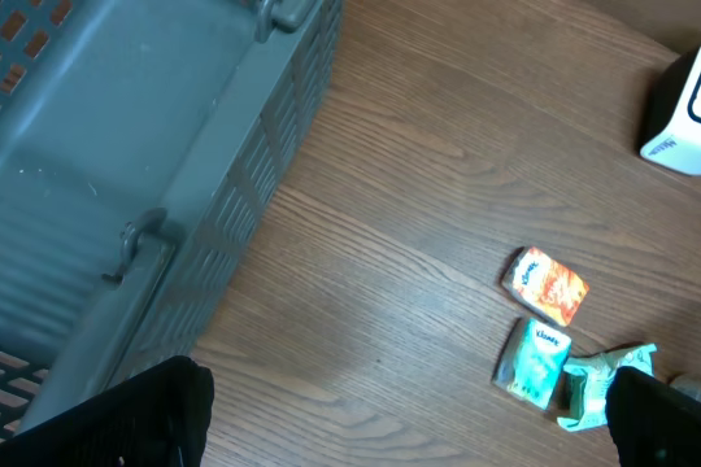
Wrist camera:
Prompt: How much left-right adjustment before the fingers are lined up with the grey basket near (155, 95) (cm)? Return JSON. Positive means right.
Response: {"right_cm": -23.7}

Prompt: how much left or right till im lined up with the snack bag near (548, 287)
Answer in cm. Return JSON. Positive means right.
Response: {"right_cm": 14.1}

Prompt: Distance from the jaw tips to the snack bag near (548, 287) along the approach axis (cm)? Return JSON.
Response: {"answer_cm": 28.5}

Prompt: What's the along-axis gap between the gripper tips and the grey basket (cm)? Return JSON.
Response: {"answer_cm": 33.9}

